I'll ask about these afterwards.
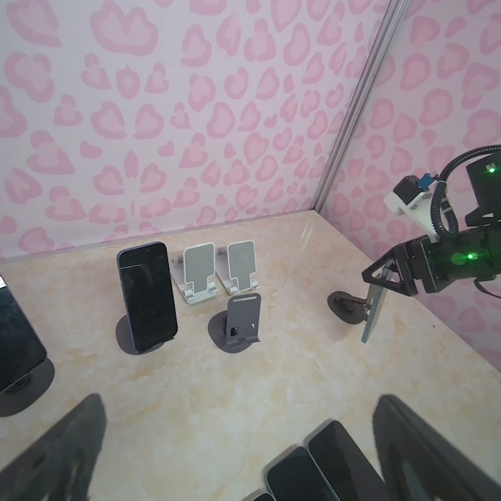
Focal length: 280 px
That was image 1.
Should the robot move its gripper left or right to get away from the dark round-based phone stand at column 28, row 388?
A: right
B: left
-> A
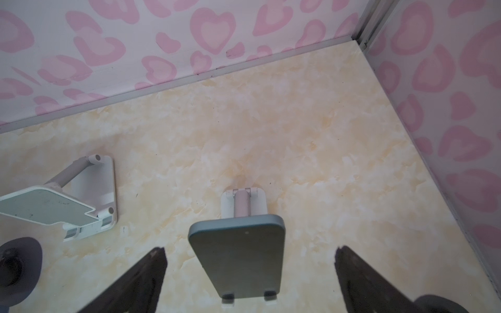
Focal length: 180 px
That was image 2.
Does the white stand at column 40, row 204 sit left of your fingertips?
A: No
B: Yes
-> B
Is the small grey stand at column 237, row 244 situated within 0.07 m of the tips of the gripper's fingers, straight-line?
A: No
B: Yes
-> B
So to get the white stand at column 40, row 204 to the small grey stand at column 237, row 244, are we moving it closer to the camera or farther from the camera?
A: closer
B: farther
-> A
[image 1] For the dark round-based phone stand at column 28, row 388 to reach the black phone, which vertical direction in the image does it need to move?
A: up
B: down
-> B
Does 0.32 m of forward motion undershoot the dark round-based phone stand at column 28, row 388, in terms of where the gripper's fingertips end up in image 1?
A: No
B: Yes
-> A
